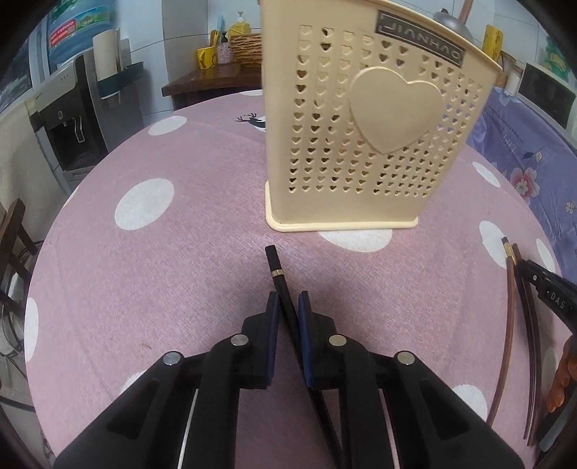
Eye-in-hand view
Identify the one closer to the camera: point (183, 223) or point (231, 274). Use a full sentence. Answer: Measured from the camera, the closer of point (183, 223) and point (231, 274) is point (231, 274).
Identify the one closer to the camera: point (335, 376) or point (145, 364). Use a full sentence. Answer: Measured from the camera, the closer of point (335, 376) and point (145, 364) is point (335, 376).
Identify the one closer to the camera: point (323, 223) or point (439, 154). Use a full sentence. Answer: Measured from the camera, the closer of point (323, 223) and point (439, 154) is point (439, 154).
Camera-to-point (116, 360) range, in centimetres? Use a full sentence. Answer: The photo places point (116, 360) at a depth of 9.5 cm.
